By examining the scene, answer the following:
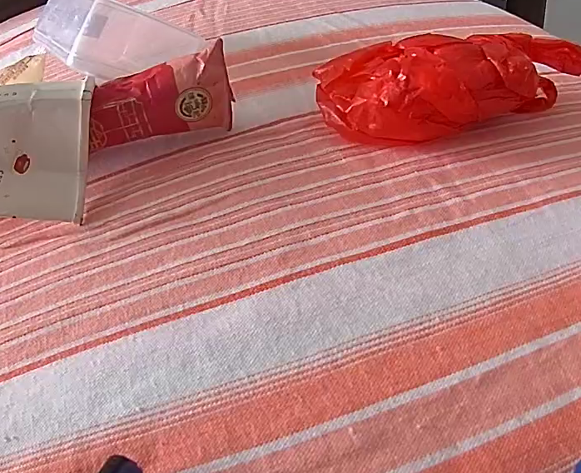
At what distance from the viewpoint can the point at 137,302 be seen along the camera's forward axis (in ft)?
0.490

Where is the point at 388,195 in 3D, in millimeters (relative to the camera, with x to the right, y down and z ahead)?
(32, -14, 170)

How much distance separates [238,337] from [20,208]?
10.1 cm

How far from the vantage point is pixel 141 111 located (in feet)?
0.604

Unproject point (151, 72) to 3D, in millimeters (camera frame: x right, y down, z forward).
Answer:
(-54, -64, 186)

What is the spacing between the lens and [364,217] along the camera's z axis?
16.4 centimetres

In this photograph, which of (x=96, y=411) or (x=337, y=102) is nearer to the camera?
(x=96, y=411)

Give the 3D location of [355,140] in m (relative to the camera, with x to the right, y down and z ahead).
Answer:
(0.024, -0.036, 0.189)

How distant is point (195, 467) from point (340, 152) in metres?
0.123

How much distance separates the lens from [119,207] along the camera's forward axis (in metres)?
0.183

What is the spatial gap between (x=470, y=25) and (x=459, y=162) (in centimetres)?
14.5

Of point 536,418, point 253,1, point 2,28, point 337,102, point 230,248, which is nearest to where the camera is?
point 536,418

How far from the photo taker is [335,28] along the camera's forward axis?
0.910 feet

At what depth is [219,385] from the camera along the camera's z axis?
12.7cm

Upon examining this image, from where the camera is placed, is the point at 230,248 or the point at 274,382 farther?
the point at 230,248

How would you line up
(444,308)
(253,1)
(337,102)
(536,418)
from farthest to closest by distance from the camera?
(253,1) > (337,102) > (444,308) > (536,418)

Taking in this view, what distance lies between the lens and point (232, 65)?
25.4cm

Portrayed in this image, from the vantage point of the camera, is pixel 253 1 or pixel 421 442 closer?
pixel 421 442

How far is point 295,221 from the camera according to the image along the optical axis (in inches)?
6.54

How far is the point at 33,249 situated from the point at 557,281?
0.585 feet

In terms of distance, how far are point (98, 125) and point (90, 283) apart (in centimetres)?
6.3

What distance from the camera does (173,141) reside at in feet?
0.687

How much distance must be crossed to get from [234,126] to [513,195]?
114mm
